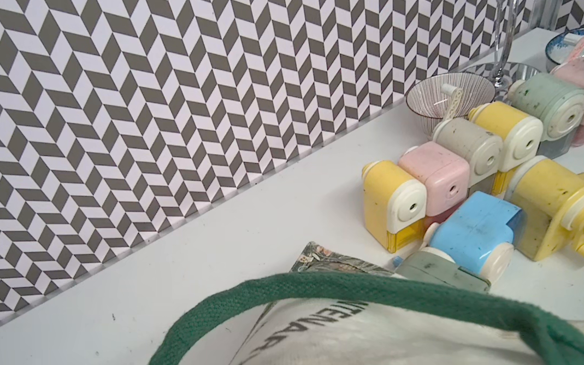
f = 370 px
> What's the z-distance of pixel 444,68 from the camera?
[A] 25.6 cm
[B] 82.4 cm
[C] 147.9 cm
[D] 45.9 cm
B
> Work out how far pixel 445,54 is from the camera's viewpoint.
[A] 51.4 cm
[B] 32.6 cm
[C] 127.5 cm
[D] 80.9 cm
D
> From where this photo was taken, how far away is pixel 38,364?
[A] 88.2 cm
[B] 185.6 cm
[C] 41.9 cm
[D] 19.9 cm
C
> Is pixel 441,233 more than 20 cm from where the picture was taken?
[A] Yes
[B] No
A
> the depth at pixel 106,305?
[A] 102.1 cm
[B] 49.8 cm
B
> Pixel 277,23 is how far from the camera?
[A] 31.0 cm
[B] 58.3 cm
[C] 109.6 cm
B
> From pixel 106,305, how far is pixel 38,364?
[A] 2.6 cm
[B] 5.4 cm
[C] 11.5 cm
C
